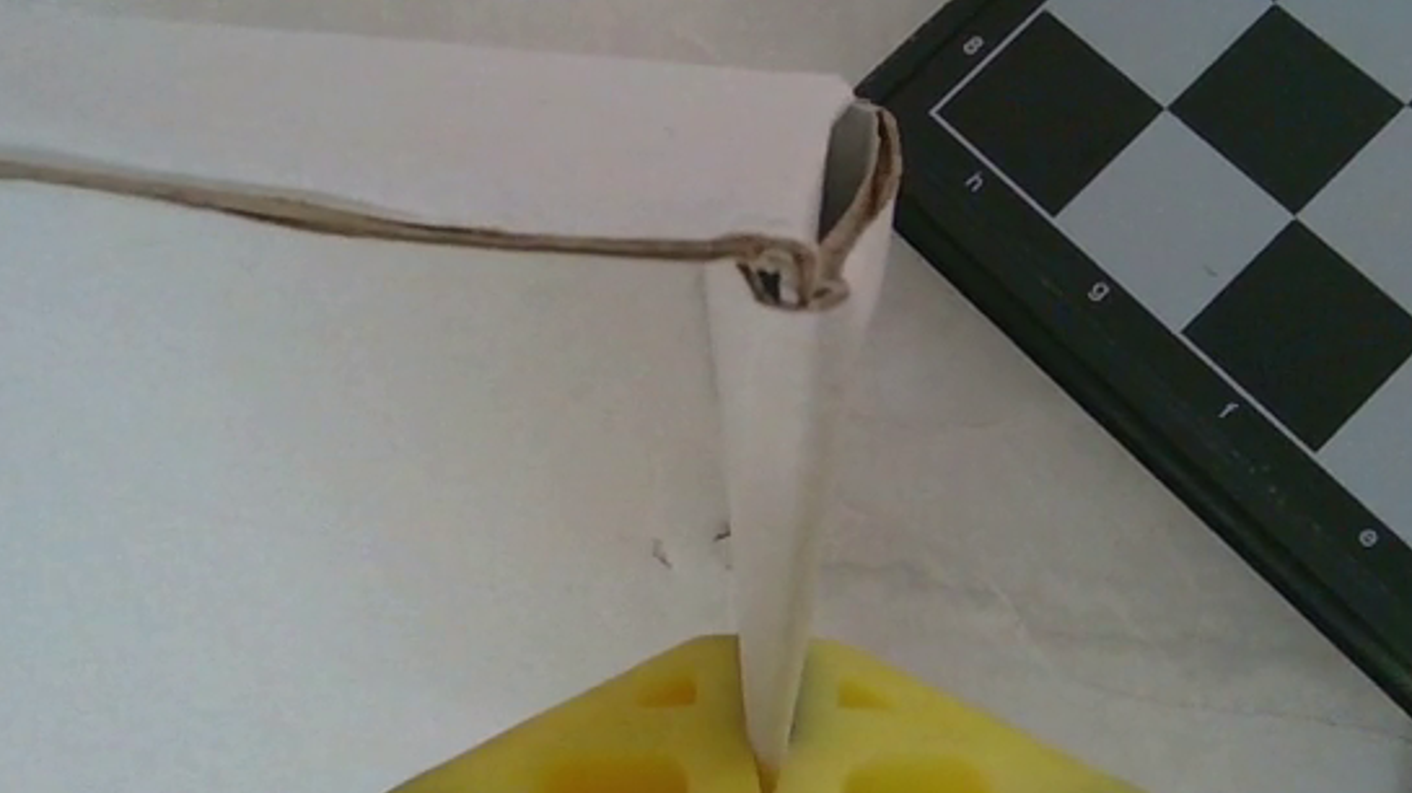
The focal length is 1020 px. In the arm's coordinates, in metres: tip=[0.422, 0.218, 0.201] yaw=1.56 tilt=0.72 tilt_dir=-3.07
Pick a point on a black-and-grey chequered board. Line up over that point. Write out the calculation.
Black-and-grey chequered board: pixel (1275, 107)
Going straight down, the gripper lands at: (809, 624)
Error right in the picture: about 0.117 m
Error up in the picture: about 0.121 m
Picture right, in the arm's axes = (cos(yaw), sin(yaw)) = (cos(1.56), sin(1.56)) = (0.011, 1.000)
Picture up, in the arm's axes = (-sin(yaw), cos(yaw)) = (-1.000, 0.011)
Move = error right * picture right + error up * picture up = 0.117 * (0.011, 1.000) + 0.121 * (-1.000, 0.011) = (-0.120, 0.118) m
Goal = tip + move = (0.422, 0.218) + (-0.120, 0.118) = (0.302, 0.336) m
Distance to move = sqrt((-0.120)^2 + 0.118^2) = 0.168 m
Lined up before moving (within 0.02 m)? 0.168 >= 0.02, so no
